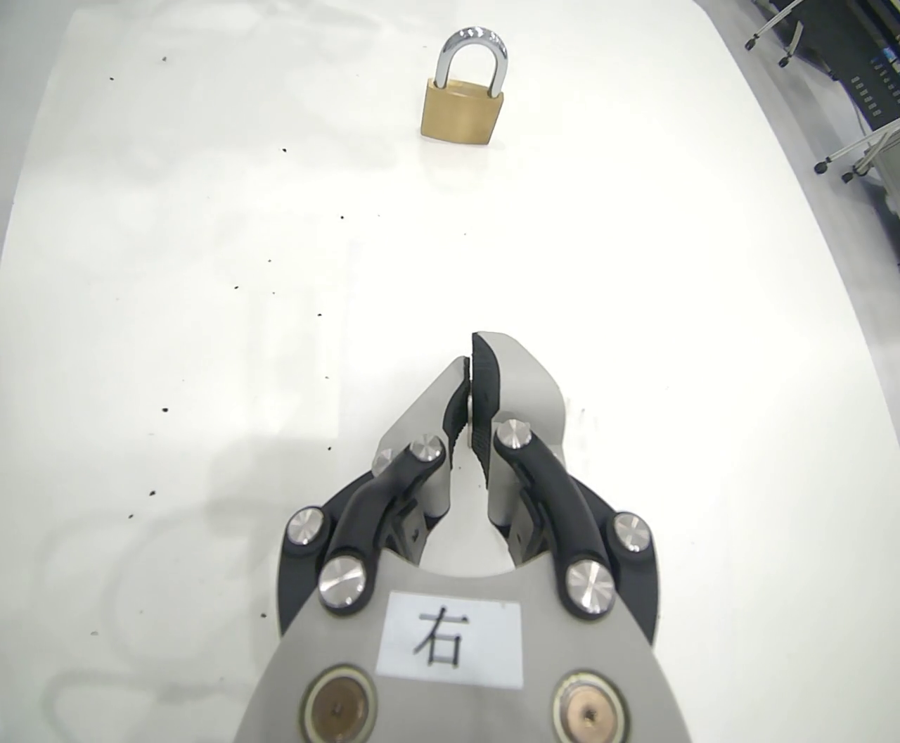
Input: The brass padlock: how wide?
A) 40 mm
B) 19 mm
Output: A)
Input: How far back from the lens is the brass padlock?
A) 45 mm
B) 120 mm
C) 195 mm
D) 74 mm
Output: C)
